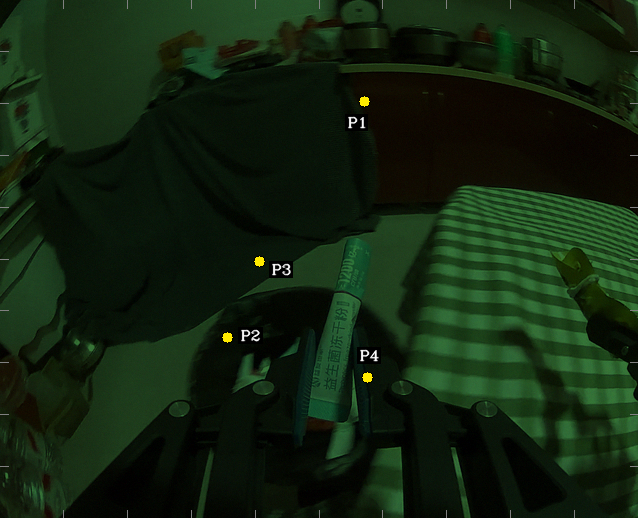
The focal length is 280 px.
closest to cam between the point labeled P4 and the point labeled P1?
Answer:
The point labeled P4
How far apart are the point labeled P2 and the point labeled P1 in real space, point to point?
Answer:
1.094 m
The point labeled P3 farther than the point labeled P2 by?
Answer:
0.933 m
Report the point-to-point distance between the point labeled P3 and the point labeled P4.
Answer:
1.195 m
